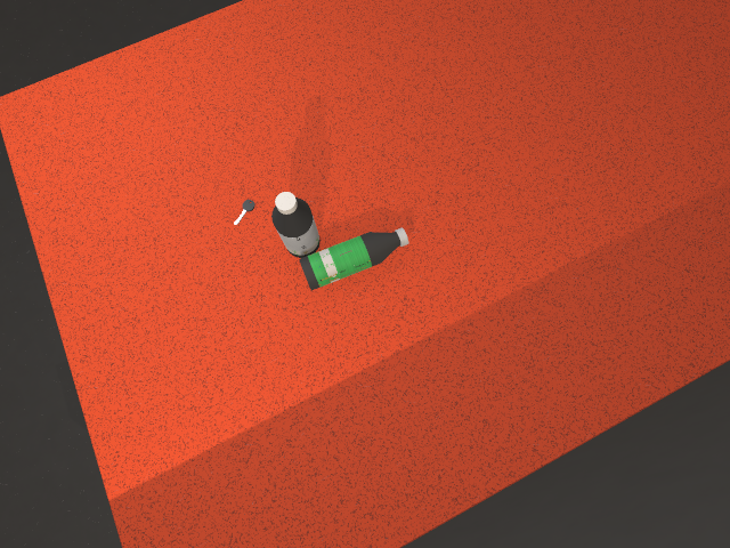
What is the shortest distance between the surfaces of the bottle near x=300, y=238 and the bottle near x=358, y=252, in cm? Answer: around 1.1 cm
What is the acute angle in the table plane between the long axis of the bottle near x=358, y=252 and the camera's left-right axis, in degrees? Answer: around 22°
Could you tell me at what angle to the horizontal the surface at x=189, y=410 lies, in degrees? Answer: around 0°
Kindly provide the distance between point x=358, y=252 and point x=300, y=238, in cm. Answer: around 9.7 cm
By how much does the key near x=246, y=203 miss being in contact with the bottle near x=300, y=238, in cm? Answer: around 8.3 cm
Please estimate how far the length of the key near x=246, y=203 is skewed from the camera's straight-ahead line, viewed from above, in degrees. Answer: around 35°
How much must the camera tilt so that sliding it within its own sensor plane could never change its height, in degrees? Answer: around 18°
